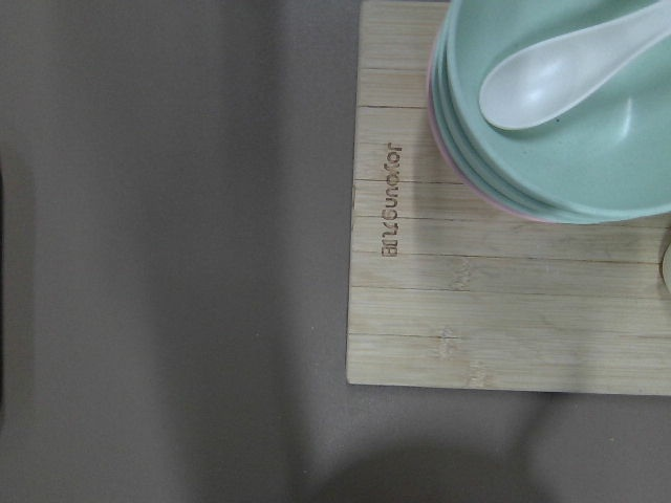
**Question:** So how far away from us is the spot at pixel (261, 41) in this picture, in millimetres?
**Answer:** approx. 307 millimetres

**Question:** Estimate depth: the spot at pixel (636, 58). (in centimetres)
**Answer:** approx. 23.8 centimetres

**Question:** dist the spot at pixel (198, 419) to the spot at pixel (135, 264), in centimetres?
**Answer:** approx. 11.3 centimetres

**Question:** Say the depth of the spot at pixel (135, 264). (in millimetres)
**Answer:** approx. 321 millimetres

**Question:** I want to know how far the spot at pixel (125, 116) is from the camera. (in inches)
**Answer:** approx. 12.3 inches

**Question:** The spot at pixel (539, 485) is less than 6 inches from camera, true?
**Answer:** no

